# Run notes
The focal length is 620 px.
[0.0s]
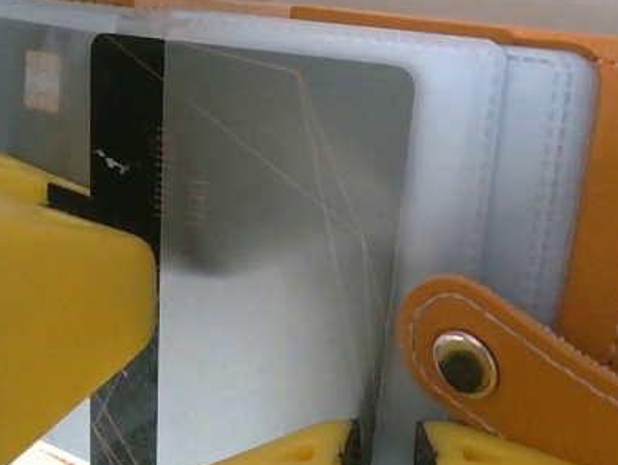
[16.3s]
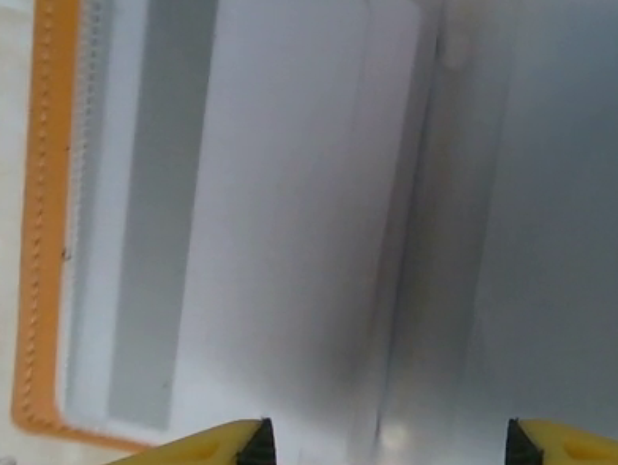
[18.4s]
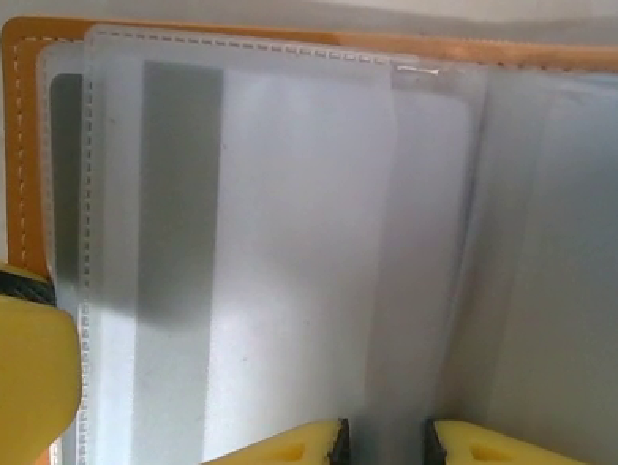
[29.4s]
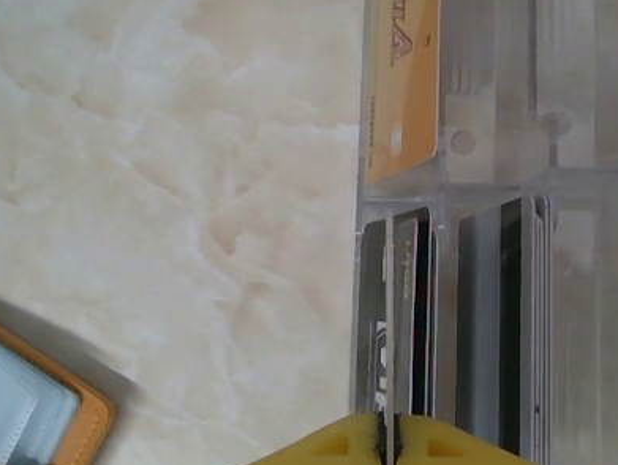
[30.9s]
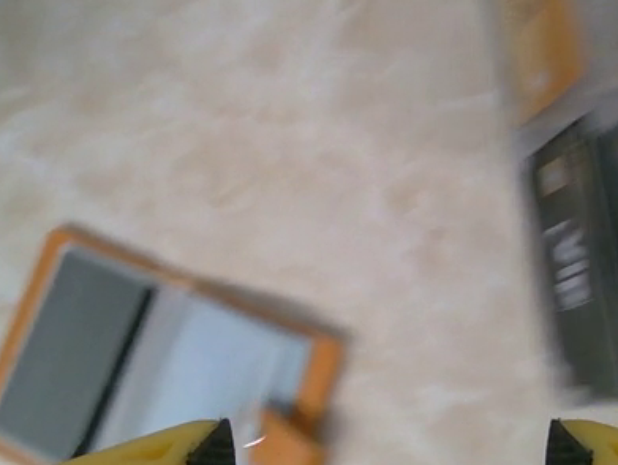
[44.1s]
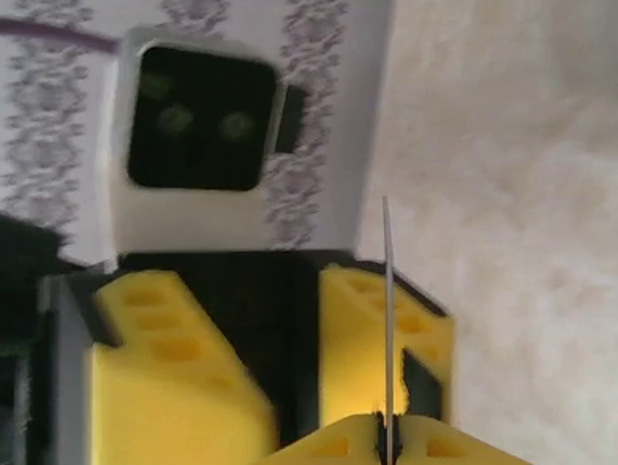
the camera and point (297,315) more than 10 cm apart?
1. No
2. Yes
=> 2
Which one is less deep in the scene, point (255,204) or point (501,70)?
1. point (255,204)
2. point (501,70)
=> 1
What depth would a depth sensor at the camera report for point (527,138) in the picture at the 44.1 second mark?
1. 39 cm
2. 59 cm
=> 1
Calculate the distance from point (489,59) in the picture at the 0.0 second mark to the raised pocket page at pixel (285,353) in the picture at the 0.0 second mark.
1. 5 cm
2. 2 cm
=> 1
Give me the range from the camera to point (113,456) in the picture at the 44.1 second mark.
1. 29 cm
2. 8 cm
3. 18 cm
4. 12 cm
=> 4
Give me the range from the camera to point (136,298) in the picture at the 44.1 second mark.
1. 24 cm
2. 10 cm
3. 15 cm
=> 3
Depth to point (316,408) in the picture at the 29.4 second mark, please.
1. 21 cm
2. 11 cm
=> 1
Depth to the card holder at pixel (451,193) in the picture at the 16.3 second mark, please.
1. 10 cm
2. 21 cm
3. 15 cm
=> 1
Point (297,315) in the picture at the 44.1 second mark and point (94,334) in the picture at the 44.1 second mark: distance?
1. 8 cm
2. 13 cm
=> 1
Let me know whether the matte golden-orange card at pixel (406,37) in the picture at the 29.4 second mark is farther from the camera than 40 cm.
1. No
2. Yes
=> 1
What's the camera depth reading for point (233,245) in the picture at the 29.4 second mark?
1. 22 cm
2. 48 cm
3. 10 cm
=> 1
